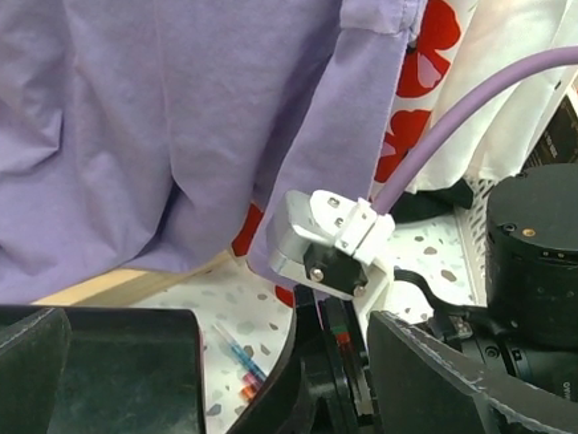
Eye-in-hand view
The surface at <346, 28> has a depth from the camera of 254 mm.
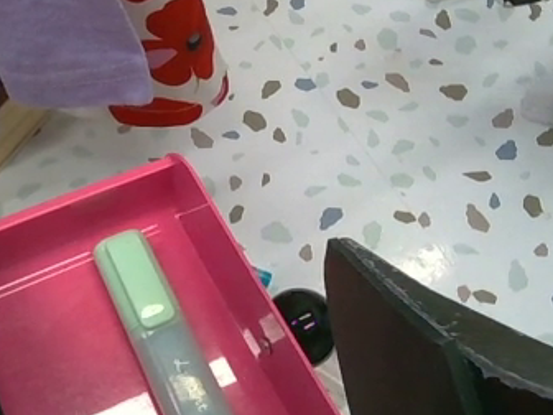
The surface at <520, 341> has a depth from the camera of 93 mm.
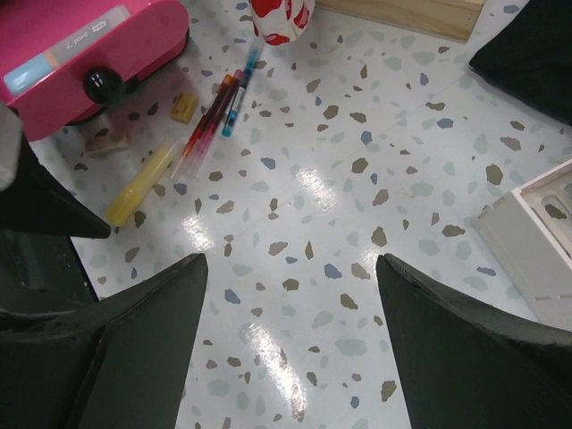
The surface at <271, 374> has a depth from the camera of 326 mm.
